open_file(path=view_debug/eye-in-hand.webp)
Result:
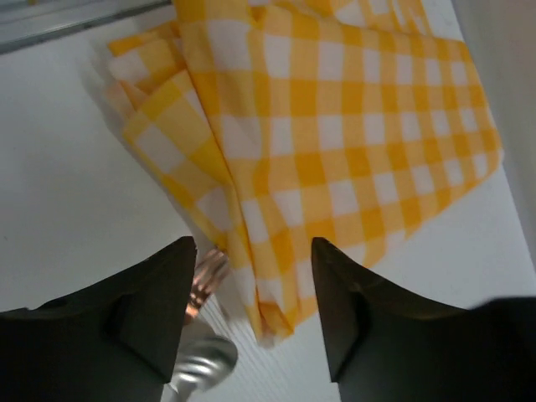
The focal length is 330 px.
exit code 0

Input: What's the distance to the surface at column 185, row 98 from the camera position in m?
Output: 0.176 m
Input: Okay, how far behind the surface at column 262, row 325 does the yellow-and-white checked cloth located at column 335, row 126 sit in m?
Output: 0.036 m
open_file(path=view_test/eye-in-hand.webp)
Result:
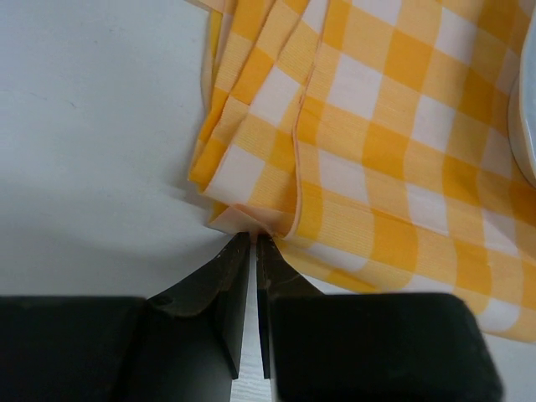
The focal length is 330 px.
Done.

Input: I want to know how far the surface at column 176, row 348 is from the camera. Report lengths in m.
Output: 0.050 m
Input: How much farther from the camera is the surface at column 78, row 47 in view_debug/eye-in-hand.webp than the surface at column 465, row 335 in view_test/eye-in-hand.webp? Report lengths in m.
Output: 0.166 m
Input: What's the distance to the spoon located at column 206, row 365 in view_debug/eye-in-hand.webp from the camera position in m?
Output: 0.211 m
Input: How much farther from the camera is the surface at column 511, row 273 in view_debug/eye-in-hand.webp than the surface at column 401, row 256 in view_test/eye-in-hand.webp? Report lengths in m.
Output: 0.278 m
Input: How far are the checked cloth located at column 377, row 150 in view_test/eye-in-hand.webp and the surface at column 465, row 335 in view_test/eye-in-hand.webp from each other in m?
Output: 0.145 m
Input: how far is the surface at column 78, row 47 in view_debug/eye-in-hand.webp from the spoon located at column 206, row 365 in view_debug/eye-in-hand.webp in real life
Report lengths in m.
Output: 0.214 m
